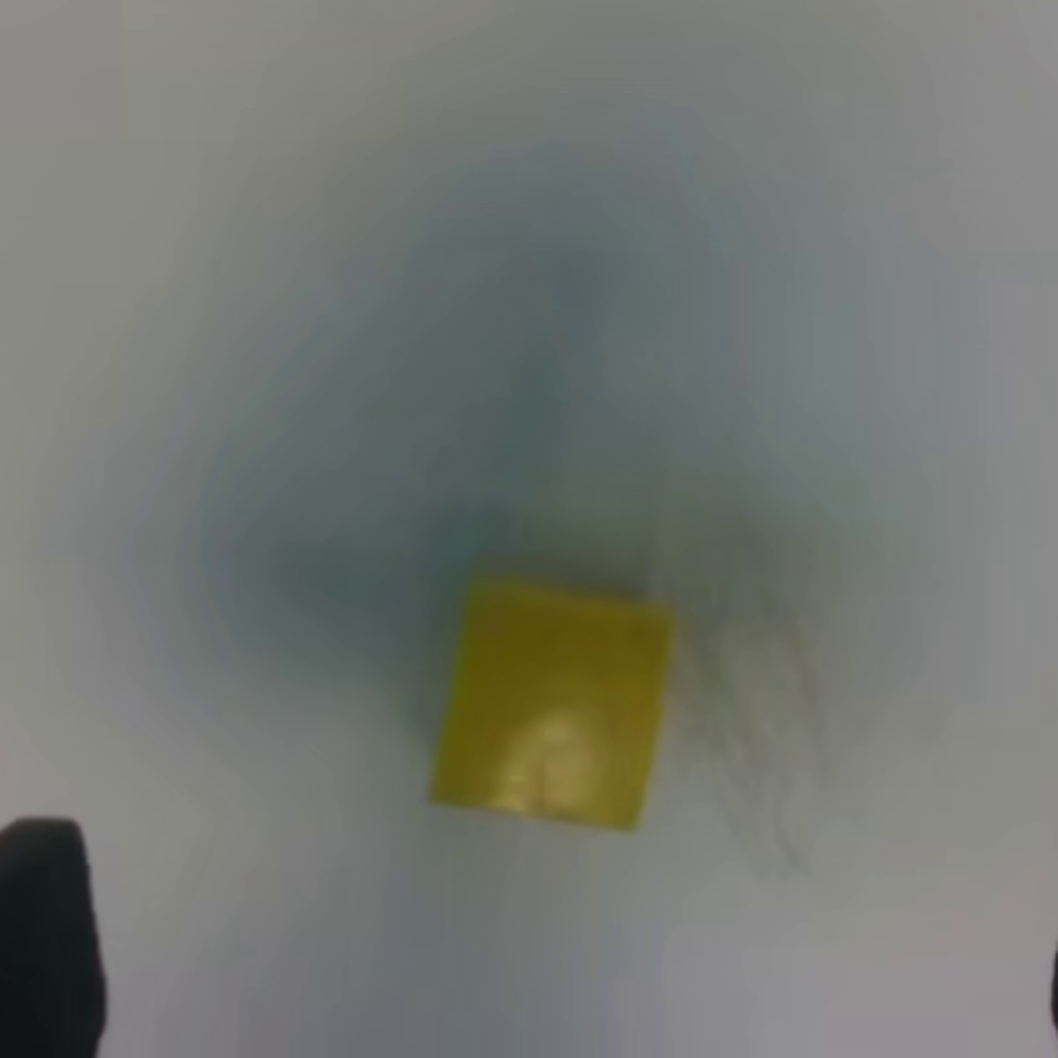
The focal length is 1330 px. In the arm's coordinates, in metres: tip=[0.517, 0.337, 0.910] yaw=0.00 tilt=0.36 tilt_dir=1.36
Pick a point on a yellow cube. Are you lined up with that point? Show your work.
Yellow cube: pixel (560, 671)
Going straight down, the gripper lands at: (518, 666)
Error right in the picture: about 0.008 m
Error up in the picture: about 0.000 m
Picture right, in the arm's axes = (cos(yaw), sin(yaw)) = (cos(0.00), sin(0.00)) = (1.000, 0.000)
Picture up, in the arm's axes = (-sin(yaw), cos(yaw)) = (0.000, 1.000)
Move = error right * picture right + error up * picture up = 0.008 * (1.000, 0.000) + 0.000 * (0.000, 1.000) = (0.008, 0.000) m
Target = tip + move = (0.517, 0.337) + (0.008, 0.000) = (0.525, 0.337) m
Length of the move = sqrt(0.008^2 + 0.000^2) = 0.008 m
Lined up (within 0.02 m)? 0.008 < 0.02, so yes
